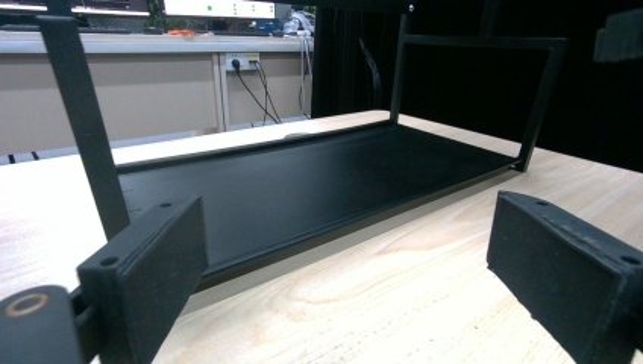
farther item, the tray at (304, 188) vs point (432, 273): the tray at (304, 188)
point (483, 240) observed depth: 22.7 centimeters
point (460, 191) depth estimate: 30.3 centimeters
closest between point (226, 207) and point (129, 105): point (226, 207)
